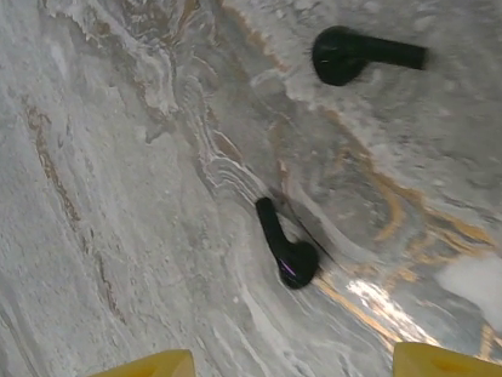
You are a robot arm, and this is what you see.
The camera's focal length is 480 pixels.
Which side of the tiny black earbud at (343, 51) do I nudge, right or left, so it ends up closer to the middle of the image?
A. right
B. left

A.

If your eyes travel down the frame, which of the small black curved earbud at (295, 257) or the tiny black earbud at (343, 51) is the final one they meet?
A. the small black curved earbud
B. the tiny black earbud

A.

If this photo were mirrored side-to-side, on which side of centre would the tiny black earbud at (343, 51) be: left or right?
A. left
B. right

A.

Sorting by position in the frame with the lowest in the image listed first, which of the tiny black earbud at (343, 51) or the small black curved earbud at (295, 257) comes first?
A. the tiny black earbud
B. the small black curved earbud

B.

